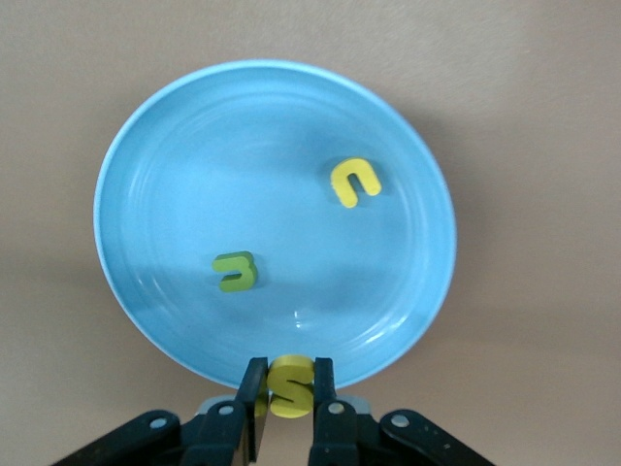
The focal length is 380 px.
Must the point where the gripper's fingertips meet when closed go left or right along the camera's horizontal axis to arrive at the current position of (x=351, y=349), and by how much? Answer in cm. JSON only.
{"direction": "right", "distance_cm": 3.4}

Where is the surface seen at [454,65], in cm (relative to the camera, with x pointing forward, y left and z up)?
(18.8, -7.1, 8.7)

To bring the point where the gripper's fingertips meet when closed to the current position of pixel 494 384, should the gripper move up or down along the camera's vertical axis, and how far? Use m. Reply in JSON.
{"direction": "down", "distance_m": 0.040}

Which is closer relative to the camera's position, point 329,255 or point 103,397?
point 329,255

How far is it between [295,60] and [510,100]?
0.371 feet

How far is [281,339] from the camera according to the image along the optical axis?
0.245 metres

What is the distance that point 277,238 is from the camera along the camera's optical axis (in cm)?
22.3

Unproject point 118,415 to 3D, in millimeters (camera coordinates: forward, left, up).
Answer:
(287, 150, -137)

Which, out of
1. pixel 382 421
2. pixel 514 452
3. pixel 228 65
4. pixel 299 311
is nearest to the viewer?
pixel 382 421

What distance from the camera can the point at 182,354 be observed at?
0.239 meters

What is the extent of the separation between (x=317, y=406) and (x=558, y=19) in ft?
0.672

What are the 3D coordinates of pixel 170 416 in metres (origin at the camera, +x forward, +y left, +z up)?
(0.112, 0.043, -0.054)

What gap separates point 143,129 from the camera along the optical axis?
188mm

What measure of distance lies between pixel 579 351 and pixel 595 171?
122 millimetres

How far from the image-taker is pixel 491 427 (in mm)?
274

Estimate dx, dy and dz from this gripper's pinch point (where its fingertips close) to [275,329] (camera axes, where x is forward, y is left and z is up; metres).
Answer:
(0.079, 0.015, 0.002)

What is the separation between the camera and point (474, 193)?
0.212 meters

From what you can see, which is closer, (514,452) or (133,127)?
(133,127)

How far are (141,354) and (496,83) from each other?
279mm

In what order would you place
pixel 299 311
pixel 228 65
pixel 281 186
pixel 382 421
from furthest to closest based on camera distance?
pixel 299 311 → pixel 281 186 → pixel 228 65 → pixel 382 421

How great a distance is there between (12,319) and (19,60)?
172 mm

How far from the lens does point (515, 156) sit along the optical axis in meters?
0.203

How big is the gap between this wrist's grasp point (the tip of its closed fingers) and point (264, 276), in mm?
81

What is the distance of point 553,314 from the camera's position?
237mm

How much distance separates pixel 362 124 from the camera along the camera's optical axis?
194 mm

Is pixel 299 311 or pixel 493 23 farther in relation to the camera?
pixel 299 311

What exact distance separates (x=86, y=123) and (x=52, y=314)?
0.136m
